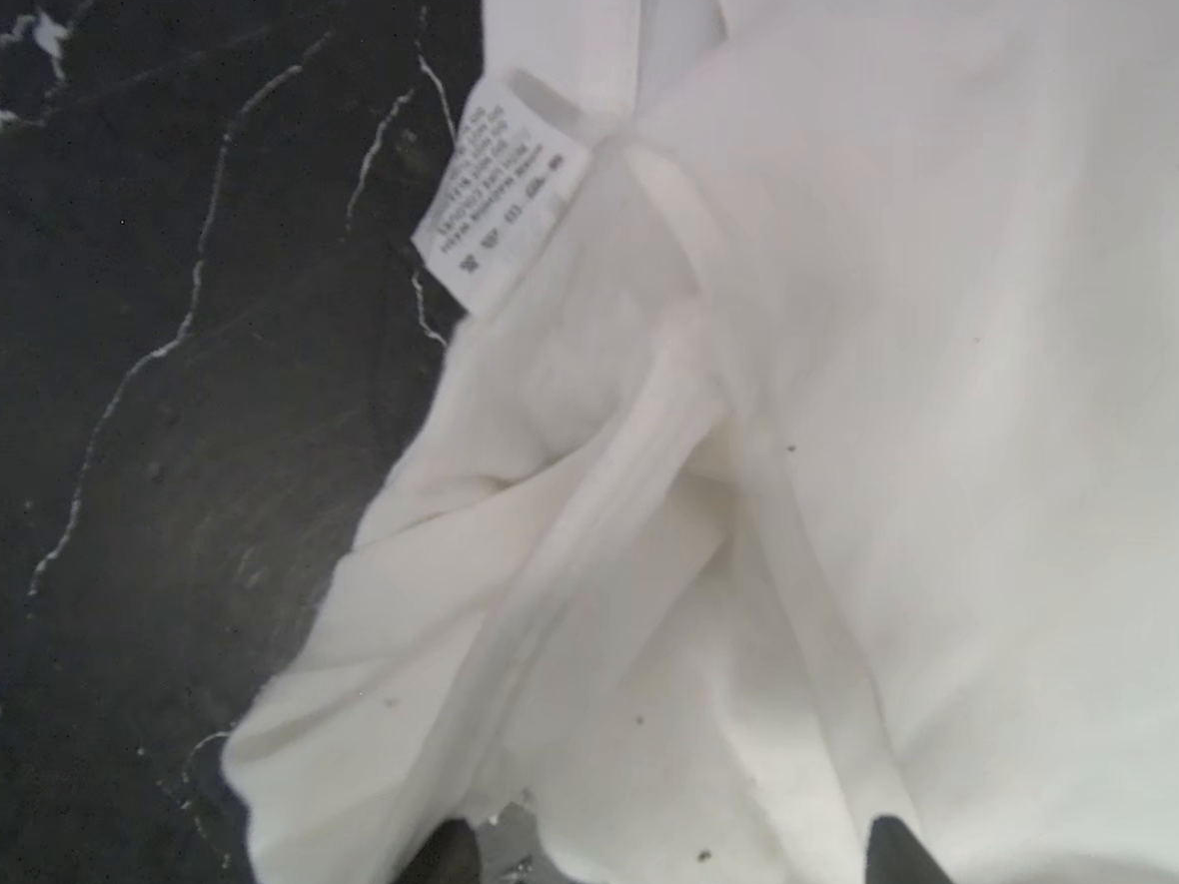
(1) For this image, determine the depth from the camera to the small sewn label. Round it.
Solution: 11 cm.
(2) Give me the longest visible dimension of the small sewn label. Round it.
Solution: 3 cm.
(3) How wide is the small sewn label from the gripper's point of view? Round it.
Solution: 2 cm.
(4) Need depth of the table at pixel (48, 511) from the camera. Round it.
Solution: 13 cm.
